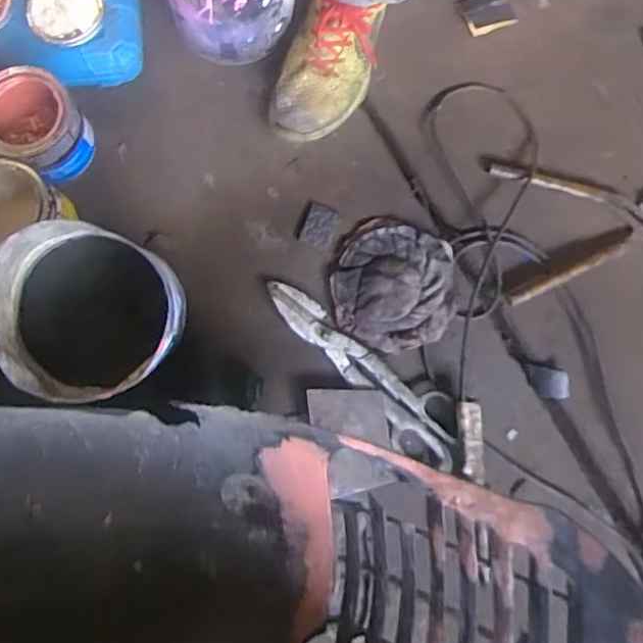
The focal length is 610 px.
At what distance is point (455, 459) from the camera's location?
0.74 m

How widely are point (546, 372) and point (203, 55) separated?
571 millimetres

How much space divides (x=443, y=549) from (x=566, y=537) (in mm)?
111

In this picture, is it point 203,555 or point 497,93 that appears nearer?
point 203,555

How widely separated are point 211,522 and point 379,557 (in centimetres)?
18.1

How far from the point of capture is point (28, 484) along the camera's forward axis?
2.269 feet

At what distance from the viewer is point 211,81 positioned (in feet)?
2.44

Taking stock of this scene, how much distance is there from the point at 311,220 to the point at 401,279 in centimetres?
13.0

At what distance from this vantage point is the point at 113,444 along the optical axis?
678mm

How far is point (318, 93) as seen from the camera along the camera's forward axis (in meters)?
0.71

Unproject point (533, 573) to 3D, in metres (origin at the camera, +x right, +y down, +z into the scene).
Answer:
(0.160, 0.185, 0.539)

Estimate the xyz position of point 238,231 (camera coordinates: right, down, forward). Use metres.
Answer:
(-0.104, -0.116, 0.742)

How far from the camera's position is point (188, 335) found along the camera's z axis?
0.73 m

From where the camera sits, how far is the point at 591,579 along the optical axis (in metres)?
0.50

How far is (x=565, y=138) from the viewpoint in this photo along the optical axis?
78.6 centimetres

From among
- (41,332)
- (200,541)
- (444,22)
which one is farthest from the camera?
(444,22)

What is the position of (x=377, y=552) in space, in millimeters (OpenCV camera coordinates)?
(48, 205, 633)

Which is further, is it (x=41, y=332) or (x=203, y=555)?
(x=203, y=555)

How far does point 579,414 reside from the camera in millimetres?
775

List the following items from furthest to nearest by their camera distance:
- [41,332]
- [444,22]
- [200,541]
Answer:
1. [444,22]
2. [200,541]
3. [41,332]

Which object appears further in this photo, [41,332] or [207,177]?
[207,177]

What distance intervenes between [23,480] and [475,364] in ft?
1.74

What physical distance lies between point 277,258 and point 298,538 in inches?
11.80
